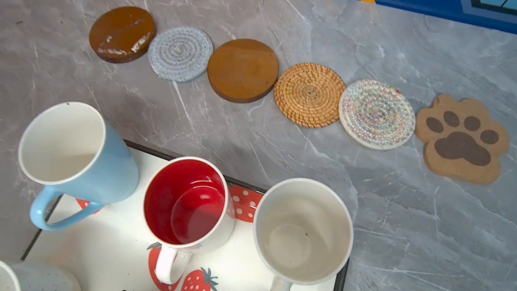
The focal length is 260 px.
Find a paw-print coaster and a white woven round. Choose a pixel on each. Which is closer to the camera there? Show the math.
Paw-print coaster: pixel (466, 140), depth ≈ 34.4 cm
White woven round: pixel (180, 49), depth ≈ 41.8 cm
Compare the depths: 34.4 < 41.8
Answer: paw-print coaster
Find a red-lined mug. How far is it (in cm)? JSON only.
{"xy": [188, 204], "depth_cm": 31.9}
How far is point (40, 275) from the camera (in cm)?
24.0
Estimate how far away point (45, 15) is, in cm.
46.7
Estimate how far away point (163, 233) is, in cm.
26.7
